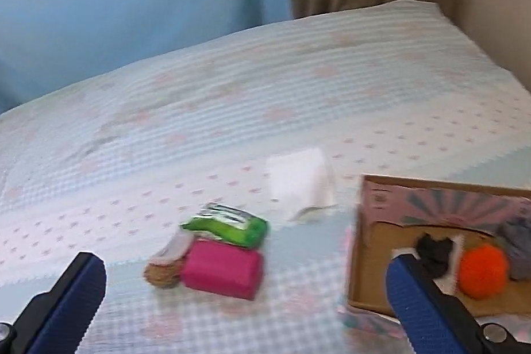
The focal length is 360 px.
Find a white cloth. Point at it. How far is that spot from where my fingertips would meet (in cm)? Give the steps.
Where the fingertips would meet: pixel (244, 253), depth ≈ 12.9 cm
White cloth: pixel (299, 181), depth ≈ 55.4 cm
Forward = object depth - fingertip depth = 55.4 - 12.9 = 42.5 cm
Right of the fingertips ≈ 9.1 cm
Down from the fingertips ≈ 0.3 cm
Total distance = √(forward² + right² + down²) = √(42.5² + 9.1² + 0.3²) = 43.5 cm
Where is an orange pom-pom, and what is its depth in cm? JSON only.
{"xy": [481, 271], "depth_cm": 35.2}
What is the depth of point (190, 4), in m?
0.987
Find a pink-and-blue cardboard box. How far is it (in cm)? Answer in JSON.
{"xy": [374, 209], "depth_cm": 45.8}
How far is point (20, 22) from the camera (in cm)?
87.8
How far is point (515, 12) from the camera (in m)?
0.692
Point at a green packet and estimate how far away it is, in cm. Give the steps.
Pixel: (227, 224)
Edge pixels: (193, 216), (266, 235)
Size in the image = √((266 - 193)² + (235 - 216)²) = 75 px
Physical size ≈ 10.7 cm
Distance from the camera = focal length · physical size / size in the image = 360 · 10.7 / 75 = 51.4 cm
